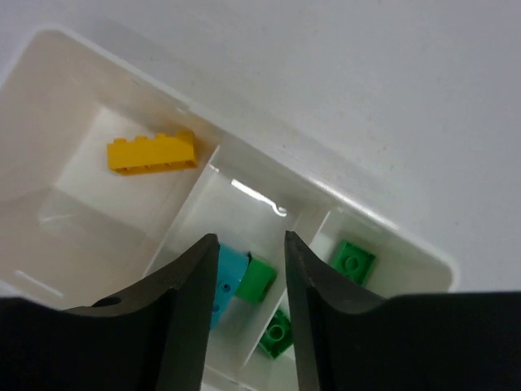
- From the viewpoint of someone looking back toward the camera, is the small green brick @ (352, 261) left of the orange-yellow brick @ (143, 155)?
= yes
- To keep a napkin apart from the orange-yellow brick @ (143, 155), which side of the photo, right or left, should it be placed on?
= right
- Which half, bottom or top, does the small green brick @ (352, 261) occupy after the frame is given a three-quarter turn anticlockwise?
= bottom
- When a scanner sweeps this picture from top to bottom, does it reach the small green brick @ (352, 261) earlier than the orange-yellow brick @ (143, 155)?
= no
